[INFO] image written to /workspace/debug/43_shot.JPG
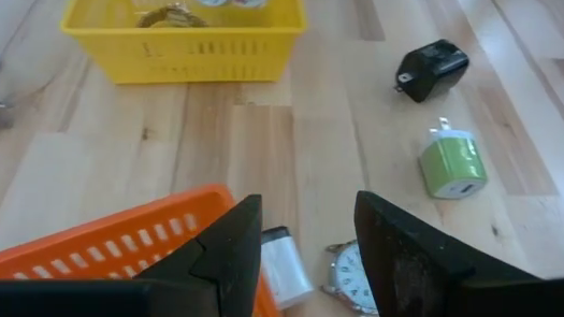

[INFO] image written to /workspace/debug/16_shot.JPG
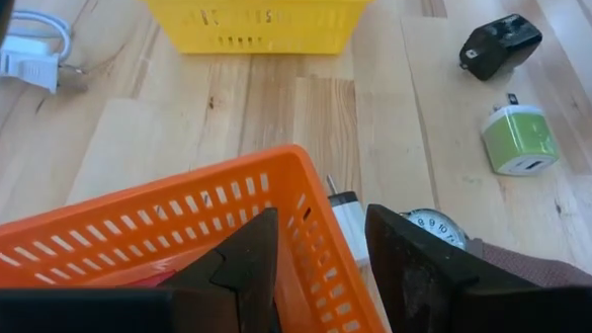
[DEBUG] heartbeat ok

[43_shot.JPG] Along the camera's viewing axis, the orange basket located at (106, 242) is 148 millimeters out.
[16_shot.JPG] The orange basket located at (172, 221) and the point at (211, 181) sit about 32 millimeters from each other.
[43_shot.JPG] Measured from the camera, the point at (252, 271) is 86 millimeters away.
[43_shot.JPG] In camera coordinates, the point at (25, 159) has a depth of 221 millimeters.
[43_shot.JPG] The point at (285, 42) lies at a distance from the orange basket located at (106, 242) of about 158 millimeters.
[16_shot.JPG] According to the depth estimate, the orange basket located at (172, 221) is 156 millimeters from the camera.
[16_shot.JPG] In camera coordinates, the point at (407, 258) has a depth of 76 millimeters.
